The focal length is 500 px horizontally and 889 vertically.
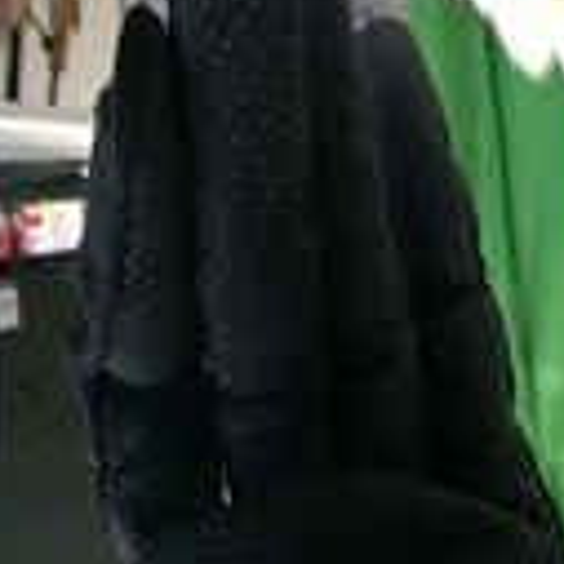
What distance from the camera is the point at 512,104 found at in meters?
1.28

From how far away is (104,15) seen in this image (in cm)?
218.1

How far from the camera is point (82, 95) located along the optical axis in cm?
211.4

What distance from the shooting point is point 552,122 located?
1213mm

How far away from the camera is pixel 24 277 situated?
2.499ft

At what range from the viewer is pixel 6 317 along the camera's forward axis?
0.75 m

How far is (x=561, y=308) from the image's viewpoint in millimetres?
1217

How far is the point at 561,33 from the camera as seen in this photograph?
10.39 inches

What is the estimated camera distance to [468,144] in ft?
4.45
